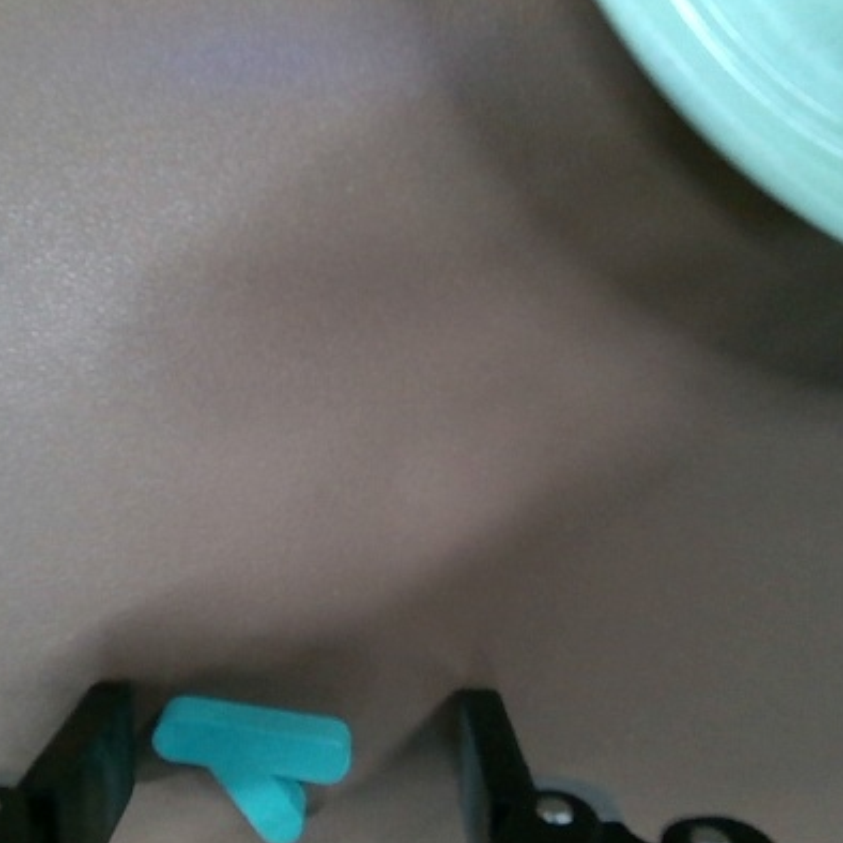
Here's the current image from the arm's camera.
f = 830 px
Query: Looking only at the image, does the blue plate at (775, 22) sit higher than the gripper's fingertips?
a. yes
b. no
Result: a
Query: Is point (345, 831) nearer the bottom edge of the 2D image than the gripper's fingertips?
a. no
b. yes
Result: b
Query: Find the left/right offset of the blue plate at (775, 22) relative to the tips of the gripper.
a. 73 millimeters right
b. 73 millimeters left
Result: a
